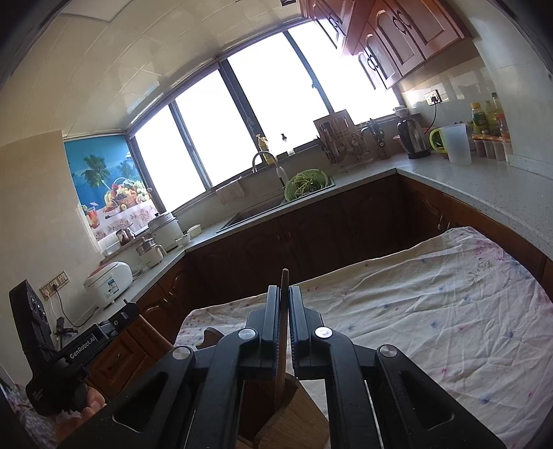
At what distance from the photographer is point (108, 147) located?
59.52 inches

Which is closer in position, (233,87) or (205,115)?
(233,87)

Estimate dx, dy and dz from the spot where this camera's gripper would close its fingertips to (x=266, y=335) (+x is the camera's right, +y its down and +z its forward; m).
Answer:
(-0.007, 0.003, -0.051)

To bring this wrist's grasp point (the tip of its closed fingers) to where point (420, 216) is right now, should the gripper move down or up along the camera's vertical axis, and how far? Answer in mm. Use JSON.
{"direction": "up", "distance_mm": 134}

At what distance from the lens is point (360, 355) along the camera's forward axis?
6.6 cm

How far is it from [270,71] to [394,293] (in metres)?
1.947

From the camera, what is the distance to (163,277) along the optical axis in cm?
113.8

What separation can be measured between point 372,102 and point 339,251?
4.278ft

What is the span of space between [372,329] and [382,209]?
2.981 ft

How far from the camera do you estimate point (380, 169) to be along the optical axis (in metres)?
1.037

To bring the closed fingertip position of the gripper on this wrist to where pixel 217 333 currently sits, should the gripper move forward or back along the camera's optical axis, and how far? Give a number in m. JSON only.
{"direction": "forward", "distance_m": 0.036}

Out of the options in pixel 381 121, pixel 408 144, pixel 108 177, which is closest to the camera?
pixel 408 144

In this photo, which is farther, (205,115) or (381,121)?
(205,115)

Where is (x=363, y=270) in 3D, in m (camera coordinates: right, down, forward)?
(0.170, 0.069, 0.414)

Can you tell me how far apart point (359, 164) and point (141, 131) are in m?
2.299

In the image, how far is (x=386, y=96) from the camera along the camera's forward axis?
4.407 ft

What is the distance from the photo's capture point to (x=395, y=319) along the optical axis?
0.946 feet

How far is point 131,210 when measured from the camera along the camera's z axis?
1.707m

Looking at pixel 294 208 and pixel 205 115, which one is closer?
pixel 294 208

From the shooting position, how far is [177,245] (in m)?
1.607

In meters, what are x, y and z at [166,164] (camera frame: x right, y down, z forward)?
(-1.229, -0.780, 1.944)

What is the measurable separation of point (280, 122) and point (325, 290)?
1.624m

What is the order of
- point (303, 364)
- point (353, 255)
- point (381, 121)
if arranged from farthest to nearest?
1. point (381, 121)
2. point (353, 255)
3. point (303, 364)

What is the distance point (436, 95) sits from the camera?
0.843 m

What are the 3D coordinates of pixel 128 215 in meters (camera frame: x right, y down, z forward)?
(-1.460, -0.206, 1.655)

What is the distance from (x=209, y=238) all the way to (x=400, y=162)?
4.082ft

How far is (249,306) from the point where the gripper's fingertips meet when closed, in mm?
394
